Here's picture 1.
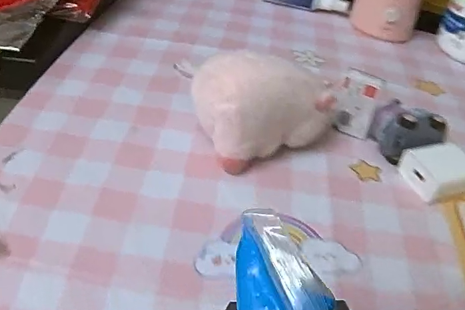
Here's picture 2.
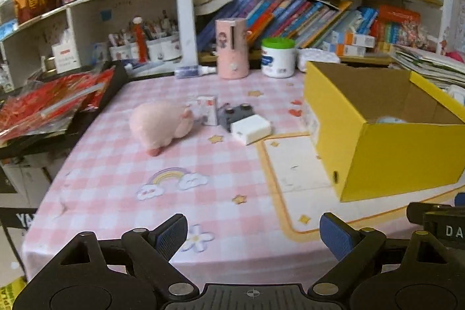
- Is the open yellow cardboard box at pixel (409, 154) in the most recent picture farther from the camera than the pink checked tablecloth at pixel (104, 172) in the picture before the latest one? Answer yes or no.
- no
